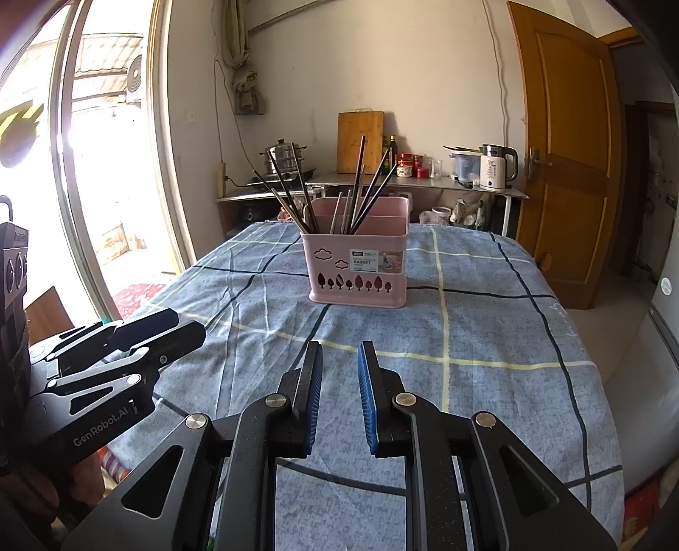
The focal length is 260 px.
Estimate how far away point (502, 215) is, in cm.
129.7
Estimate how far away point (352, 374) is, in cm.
27.2
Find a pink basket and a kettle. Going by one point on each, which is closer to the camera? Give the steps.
Pink basket: at (361, 268), depth ≈ 35.7 cm
Kettle: at (493, 155), depth ≈ 100.1 cm
Compare the depths: 35.7 < 100.1
Closer to the camera: pink basket
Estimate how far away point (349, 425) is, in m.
0.217
